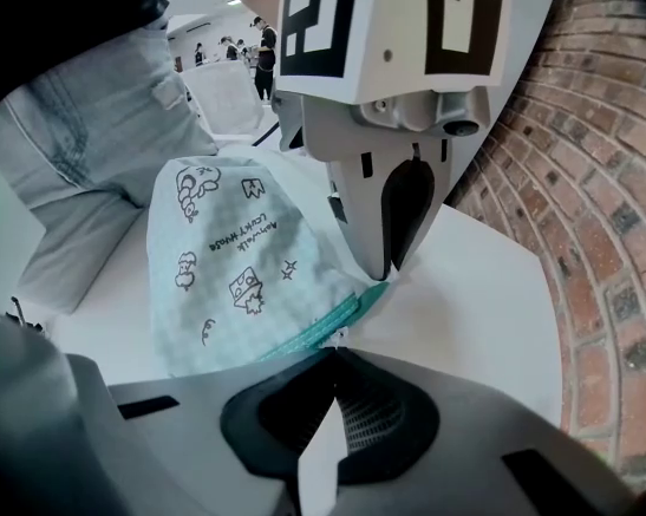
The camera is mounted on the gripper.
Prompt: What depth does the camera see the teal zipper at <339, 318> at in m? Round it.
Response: 0.11 m.

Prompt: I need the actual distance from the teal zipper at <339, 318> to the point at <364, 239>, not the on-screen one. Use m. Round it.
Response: 0.05 m.

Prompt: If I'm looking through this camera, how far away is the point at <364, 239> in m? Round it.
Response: 0.11 m.

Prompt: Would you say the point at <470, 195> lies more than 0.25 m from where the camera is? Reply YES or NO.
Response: YES.

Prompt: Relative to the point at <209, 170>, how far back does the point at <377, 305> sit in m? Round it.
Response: 0.03 m.

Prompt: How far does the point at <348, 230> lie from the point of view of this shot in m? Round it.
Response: 0.11 m.

